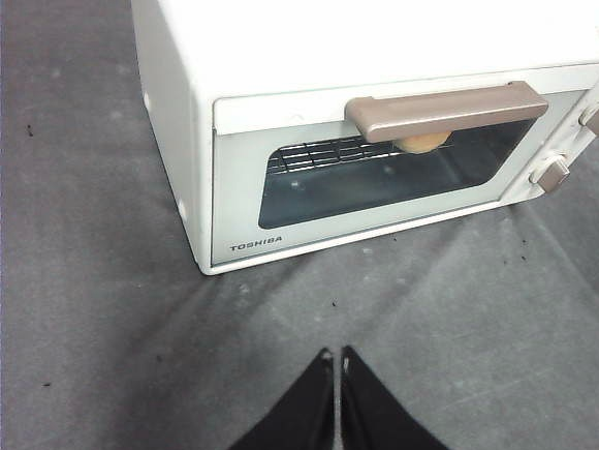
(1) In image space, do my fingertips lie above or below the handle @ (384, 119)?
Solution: below
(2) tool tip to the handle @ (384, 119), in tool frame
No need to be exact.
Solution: right by 3 centimeters, up by 5 centimeters, forward by 15 centimeters
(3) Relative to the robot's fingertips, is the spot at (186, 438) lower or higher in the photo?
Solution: lower
